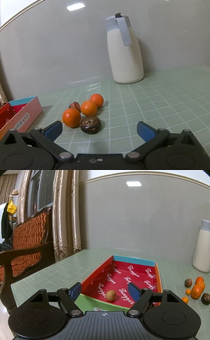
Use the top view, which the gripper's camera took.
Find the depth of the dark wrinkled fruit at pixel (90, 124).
0.20 m.
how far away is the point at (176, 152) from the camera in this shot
0.05 m.
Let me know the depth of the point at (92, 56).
0.54 m.
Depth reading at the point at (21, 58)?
0.56 m.
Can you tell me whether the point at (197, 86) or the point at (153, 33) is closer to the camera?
The point at (197, 86).
